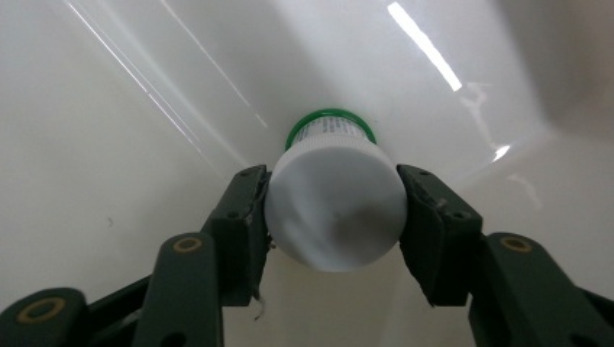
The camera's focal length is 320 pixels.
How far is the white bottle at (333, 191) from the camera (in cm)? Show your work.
True size ≈ 3.5 cm
Edges: (277, 164), (403, 225)
Apparent size = √((403 - 277)² + (225 - 164)²) = 140 px
Distance = focal length · true size / apparent size = 320 · 3.5 / 140 = 8.0 cm
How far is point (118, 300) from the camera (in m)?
0.06
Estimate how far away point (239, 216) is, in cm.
7.0
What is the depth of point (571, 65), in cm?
11.9
